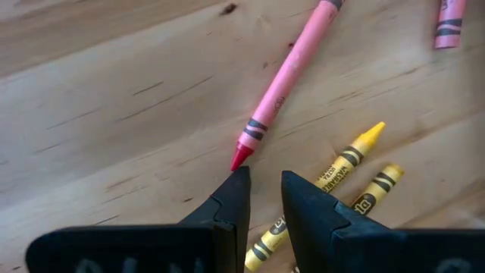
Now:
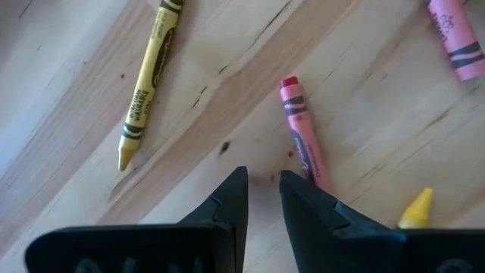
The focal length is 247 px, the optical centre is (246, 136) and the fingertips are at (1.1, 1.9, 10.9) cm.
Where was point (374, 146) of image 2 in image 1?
[361, 74]
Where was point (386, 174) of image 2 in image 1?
[358, 102]
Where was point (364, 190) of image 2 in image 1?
[336, 110]
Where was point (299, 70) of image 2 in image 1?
out of view
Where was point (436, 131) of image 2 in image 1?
[403, 82]
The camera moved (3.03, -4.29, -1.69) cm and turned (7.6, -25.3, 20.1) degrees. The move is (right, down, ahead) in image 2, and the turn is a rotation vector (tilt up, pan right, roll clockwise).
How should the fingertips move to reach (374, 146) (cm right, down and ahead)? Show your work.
In image 1: (361, 74)
Lens distortion: small
Without the rotation = (361, 74) rotated by (-7.6, 25.3, -20.1) degrees = (491, 22)
Shift in y = 22 - 146 = -124 px
Pixels from centre = 22 - 136 = -114 px
Depth = (focal length * move down - pixels from centre * move ahead) / shift = (247 * (-4.29) - (-114) * (-1.69)) / (-124) = (-1059.63 - 192.66) / (-124) = -1252.29 / (-124) = 10.1 cm
Right of the camera = (x - centre x) * depth / focal length = (374 - 246) * 10.1 / 247 = 5.2 cm
Down from the camera = (y - centre y) * depth / focal length = (146 - 136) * 10.1 / 247 = 0.4 cm
From the fingertips = (right, down, depth) - fingertips = (5.2, 0.4, 10.1) - (1.1, 1.9, 10.9) = (4.1, -1.5, -0.8) cm
Between the fingers? maybe
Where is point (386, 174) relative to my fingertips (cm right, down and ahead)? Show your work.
In image 1: (358, 102)
Lens distortion: small
Without the rotation = (358, 102) rotated by (-7.6, 25.3, -20.1) degrees = (505, 56)
Shift in x = 505 - 386 = 119 px
Pixels from centre = 505 - 246 = 259 px
Depth = (focal length * move right - pixels from centre * move ahead) / shift = (247 * 3.03 - 259 * (-1.69)) / 119 = (748.41 - (-437.71)) / 119 = 1186.12 / 119 = 10.0 cm
Right of the camera = (x - centre x) * depth / focal length = (386 - 246) * 10.0 / 247 = 5.7 cm
Down from the camera = (y - centre y) * depth / focal length = (174 - 136) * 10.0 / 247 = 1.5 cm
From the fingertips = (right, down, depth) - fingertips = (5.7, 1.5, 10.0) - (1.1, 1.9, 10.9) = (4.6, -0.4, -0.9) cm
Between the fingers? maybe
